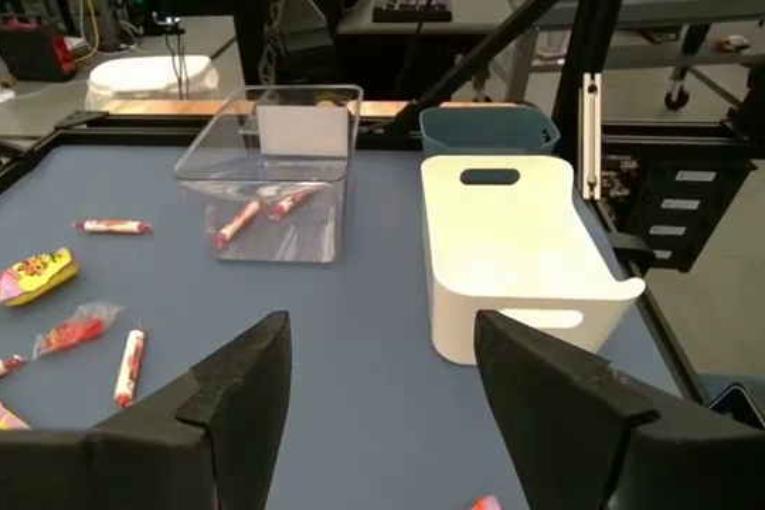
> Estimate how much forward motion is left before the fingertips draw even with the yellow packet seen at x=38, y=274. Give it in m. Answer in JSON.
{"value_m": 0.303}
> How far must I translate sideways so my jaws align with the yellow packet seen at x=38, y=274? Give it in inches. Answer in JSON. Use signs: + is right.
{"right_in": -11.6}
